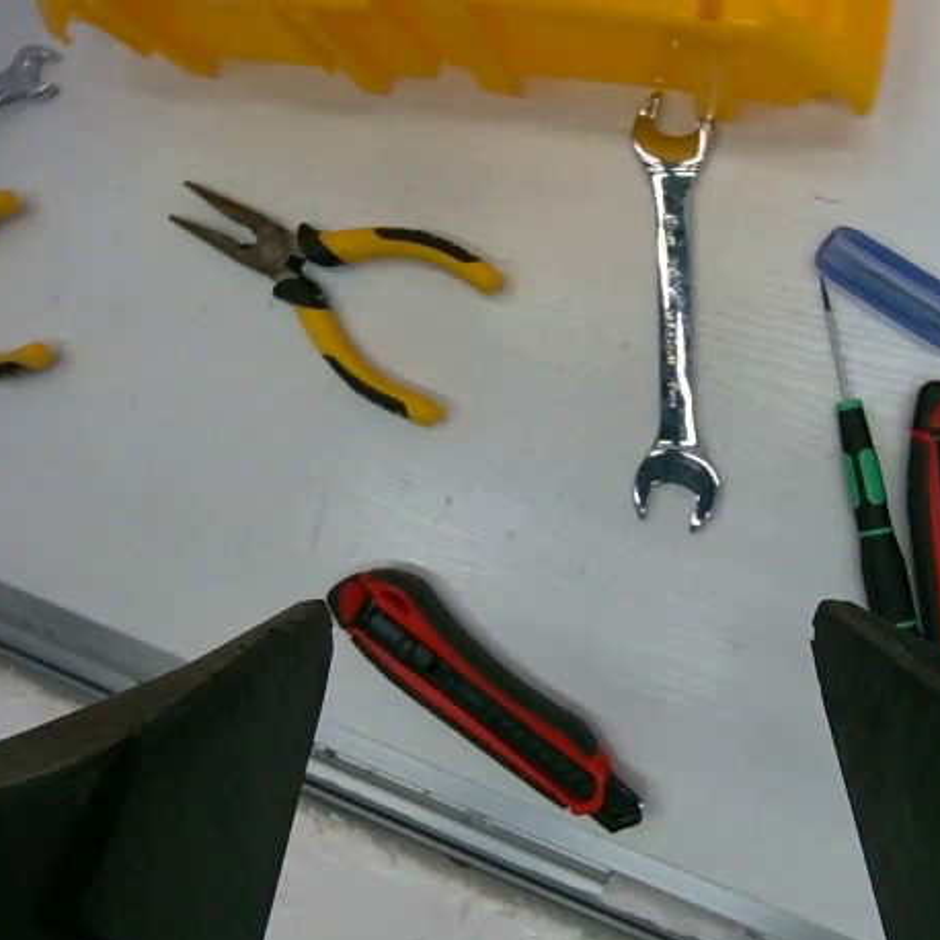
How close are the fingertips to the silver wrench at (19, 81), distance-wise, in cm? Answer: roughly 42.4 cm
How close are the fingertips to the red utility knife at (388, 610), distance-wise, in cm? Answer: roughly 20.5 cm
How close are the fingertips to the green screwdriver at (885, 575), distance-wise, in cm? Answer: roughly 18.3 cm
